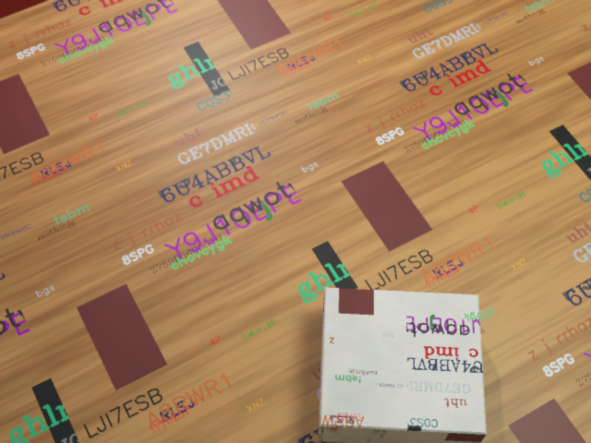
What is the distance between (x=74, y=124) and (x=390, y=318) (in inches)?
9.24

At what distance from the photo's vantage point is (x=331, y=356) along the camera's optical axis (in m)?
0.438

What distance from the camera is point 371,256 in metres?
0.499

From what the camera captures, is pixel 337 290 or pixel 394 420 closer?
pixel 394 420

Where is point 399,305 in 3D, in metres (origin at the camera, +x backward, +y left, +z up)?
(-0.452, -0.054, -0.044)

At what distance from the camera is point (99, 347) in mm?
471

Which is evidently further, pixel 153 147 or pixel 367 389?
pixel 153 147

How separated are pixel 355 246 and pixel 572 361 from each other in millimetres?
133

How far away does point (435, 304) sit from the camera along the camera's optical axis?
453mm

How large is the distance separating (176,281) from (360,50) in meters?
0.199

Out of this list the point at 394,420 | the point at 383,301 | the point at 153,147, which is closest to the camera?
the point at 394,420

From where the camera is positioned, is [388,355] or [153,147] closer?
[388,355]

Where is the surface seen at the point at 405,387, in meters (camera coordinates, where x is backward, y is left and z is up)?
(-0.431, -0.054, -0.082)

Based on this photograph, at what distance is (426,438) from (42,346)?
0.208 meters

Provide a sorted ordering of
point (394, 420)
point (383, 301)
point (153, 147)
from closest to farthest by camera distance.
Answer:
point (394, 420), point (383, 301), point (153, 147)

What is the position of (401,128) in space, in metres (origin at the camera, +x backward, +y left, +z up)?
(-0.542, -0.065, 0.057)

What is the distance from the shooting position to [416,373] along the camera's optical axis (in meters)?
0.435

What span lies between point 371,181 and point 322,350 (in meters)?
0.125

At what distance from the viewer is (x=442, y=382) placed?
432 millimetres

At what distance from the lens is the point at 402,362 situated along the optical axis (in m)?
0.437

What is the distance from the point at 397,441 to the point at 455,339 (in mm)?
59

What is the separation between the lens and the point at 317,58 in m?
0.569

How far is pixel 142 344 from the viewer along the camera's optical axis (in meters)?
0.472
